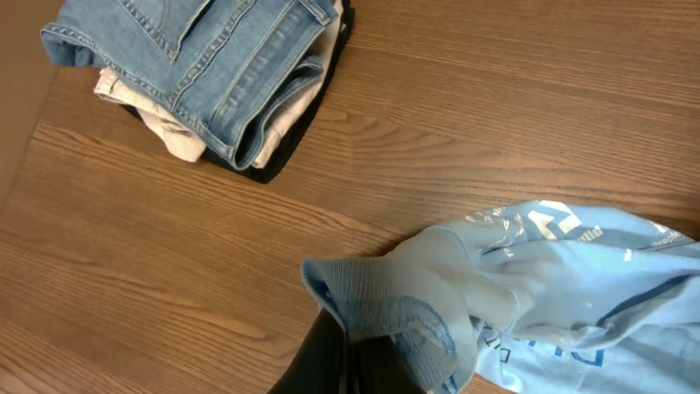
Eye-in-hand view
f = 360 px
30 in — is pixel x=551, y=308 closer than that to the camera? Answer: Yes
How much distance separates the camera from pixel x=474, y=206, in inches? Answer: 15.7 in
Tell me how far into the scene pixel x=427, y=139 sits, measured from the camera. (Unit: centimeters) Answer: 42.1 cm
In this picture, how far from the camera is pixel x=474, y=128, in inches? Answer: 16.2 in
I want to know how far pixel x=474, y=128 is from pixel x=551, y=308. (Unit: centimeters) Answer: 20.7 cm
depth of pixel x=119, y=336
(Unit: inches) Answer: 18.1 in
